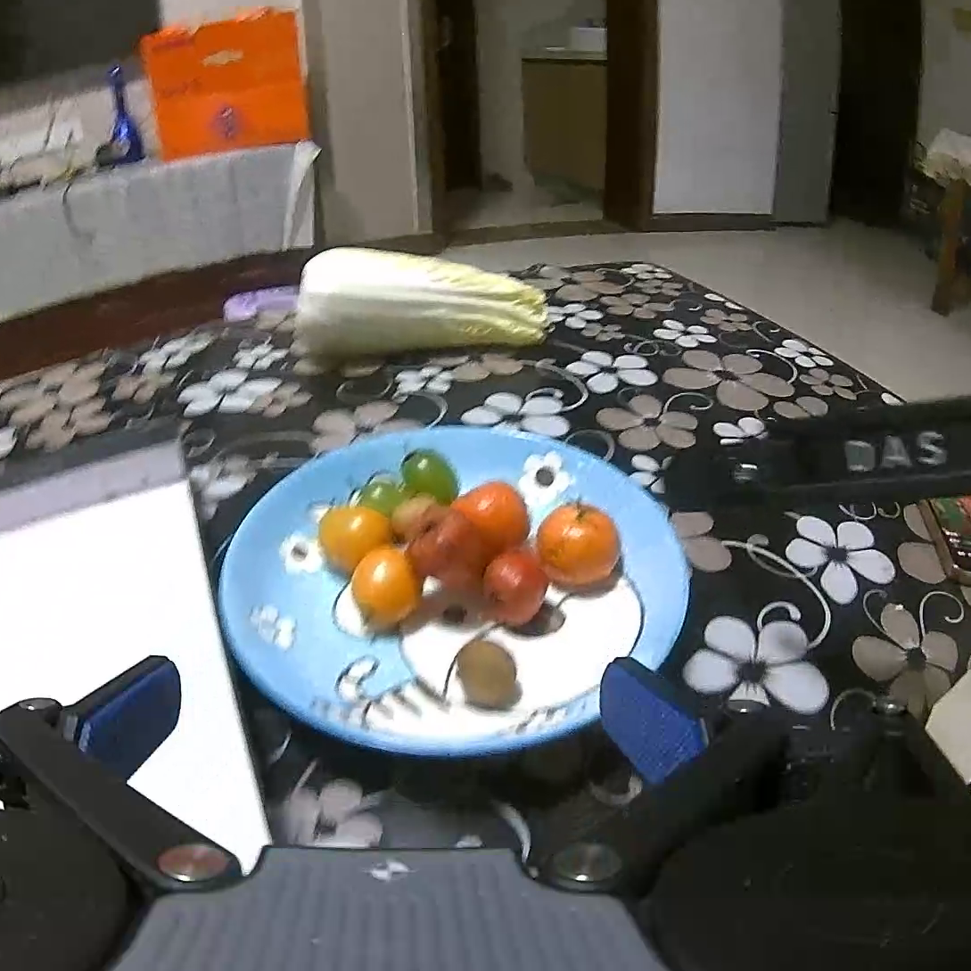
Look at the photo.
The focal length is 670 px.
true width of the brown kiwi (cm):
2.4
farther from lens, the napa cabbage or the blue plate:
napa cabbage
